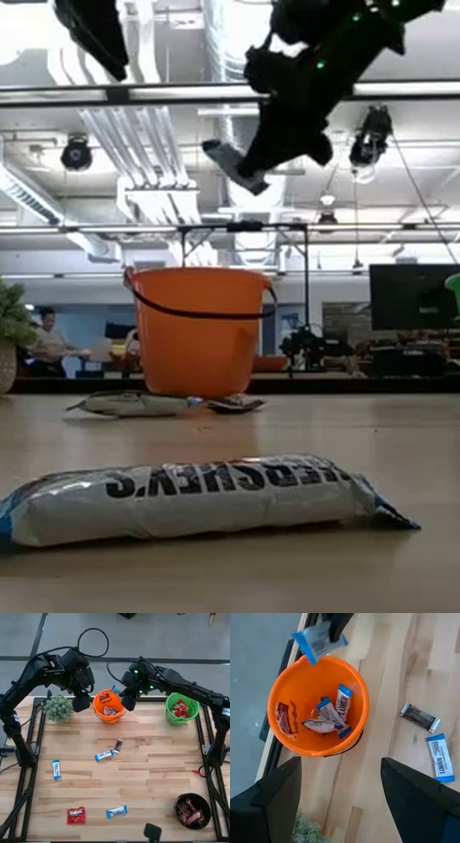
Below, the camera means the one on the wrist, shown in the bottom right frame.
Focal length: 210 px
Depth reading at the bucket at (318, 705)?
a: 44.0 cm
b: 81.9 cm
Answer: a
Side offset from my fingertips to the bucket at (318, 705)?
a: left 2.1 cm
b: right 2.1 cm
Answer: a
